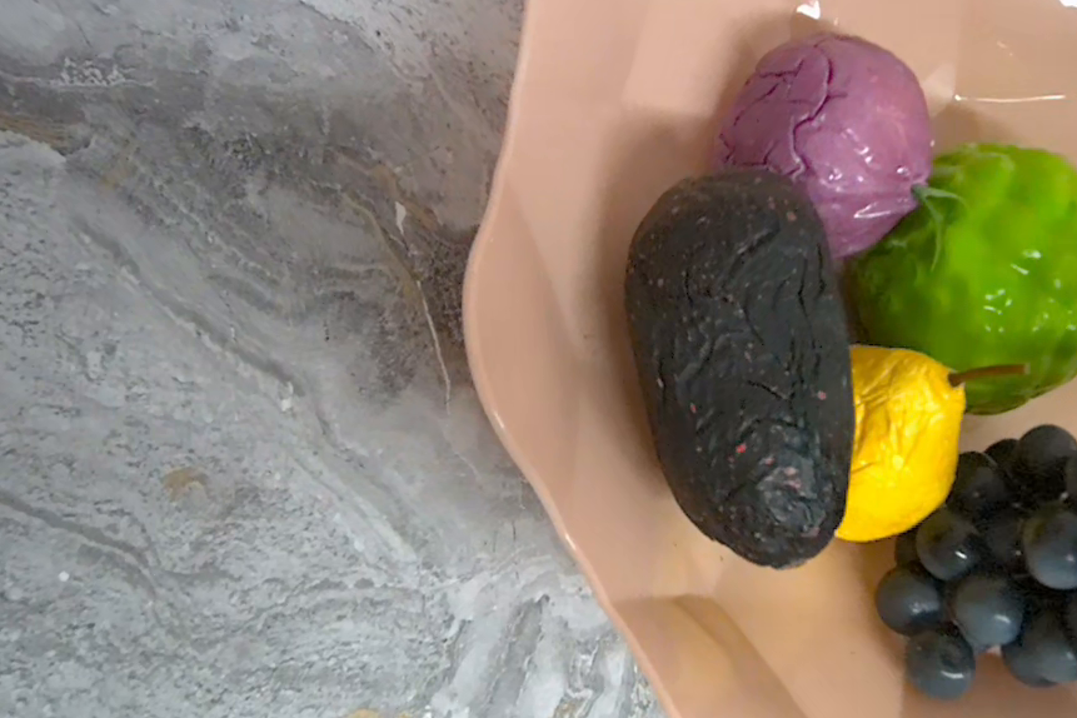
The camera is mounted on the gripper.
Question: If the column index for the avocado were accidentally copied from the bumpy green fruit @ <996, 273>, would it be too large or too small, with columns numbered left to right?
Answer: too large

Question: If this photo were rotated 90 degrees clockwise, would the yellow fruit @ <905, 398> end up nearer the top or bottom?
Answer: bottom

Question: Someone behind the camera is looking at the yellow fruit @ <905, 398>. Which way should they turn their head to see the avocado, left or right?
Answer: left

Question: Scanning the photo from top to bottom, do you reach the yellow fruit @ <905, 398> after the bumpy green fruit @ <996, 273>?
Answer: yes

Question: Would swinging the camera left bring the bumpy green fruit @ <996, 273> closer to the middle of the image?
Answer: no

